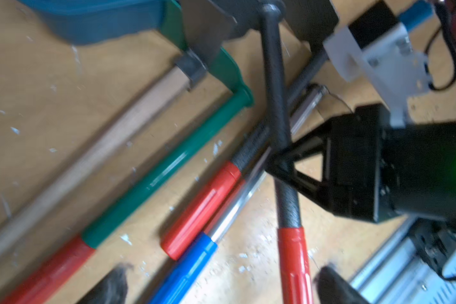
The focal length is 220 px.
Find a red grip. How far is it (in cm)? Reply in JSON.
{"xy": [202, 208], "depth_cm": 23.2}
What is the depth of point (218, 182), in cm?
24.0
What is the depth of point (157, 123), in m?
0.26
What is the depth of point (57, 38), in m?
0.24
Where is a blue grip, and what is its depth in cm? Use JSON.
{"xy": [178, 282], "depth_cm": 21.5}
